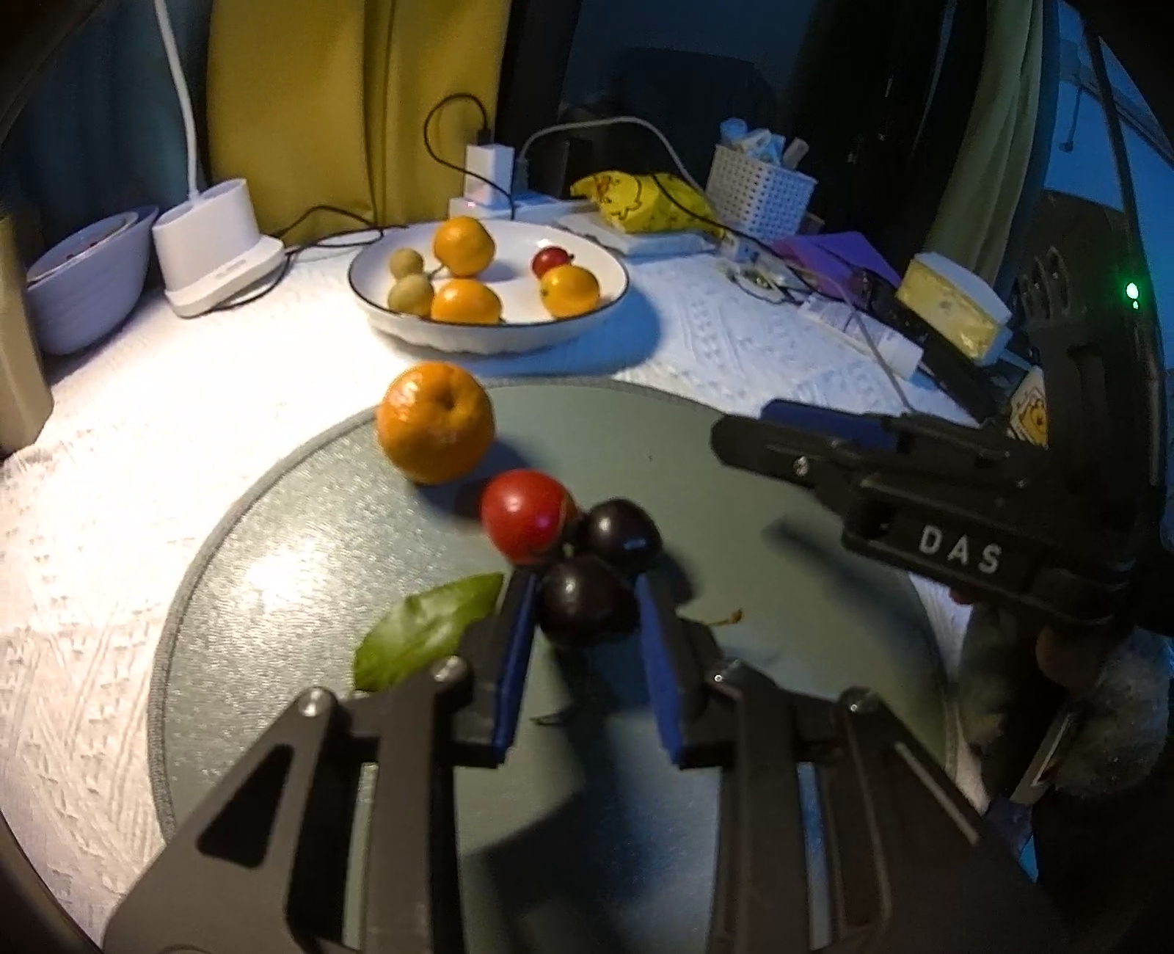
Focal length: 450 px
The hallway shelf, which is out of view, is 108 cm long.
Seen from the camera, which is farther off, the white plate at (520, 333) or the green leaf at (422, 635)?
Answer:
white plate
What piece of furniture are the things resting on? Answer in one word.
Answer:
Table
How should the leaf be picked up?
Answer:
Gently, by its edge, without tearing it
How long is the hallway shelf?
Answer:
108 cm
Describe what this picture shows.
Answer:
A gripper with blue-lined jaws reaches toward small dark round fruits on a round mat, with a red fruit, an orange fruit and a leaf nearby and a dish of fruit behind.
